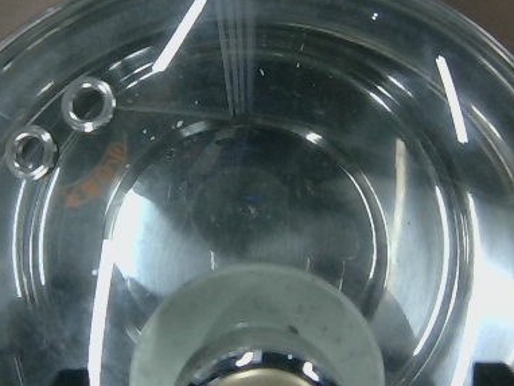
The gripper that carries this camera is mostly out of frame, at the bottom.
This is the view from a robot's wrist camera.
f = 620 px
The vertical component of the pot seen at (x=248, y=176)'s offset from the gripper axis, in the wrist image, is 4.2 centimeters up.
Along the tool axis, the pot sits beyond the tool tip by 8.3 centimeters.
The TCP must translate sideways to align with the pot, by 0.6 centimeters to the left.
